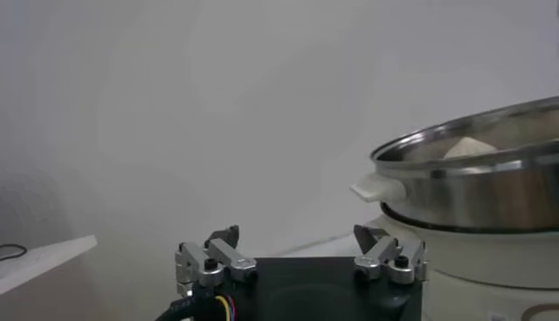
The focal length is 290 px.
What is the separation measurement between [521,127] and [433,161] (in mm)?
282

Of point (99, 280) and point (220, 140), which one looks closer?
point (220, 140)

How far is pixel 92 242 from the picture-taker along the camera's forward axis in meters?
0.51

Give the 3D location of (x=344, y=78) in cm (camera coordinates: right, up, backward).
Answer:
(14.3, 19.5, -65.8)

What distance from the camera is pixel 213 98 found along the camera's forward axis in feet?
2.20

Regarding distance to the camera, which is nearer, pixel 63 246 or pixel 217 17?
pixel 63 246

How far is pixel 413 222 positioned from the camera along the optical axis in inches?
12.41

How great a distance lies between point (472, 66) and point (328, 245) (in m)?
0.52

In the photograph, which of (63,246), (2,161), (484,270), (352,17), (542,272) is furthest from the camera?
(2,161)

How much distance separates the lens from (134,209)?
0.71m

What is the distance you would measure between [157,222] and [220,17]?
0.51 m

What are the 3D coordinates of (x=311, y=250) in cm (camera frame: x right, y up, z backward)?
(6.9, -20.6, -67.4)

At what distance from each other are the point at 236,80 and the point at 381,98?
33.8 centimetres

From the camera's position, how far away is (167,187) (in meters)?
0.70

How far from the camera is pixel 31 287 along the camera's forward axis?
74.3 cm

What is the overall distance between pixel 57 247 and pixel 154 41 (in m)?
0.47

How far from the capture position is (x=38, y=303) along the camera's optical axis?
75.0cm

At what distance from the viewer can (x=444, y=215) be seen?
27.9 centimetres

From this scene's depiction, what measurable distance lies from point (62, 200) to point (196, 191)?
1.130 feet

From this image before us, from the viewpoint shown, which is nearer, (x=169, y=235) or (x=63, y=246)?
(x=63, y=246)

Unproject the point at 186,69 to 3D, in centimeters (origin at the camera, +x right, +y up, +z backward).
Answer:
(-22.2, 21.8, -66.3)

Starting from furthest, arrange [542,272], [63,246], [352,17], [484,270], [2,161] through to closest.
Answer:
[2,161], [352,17], [63,246], [484,270], [542,272]

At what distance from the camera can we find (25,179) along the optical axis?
70.8cm
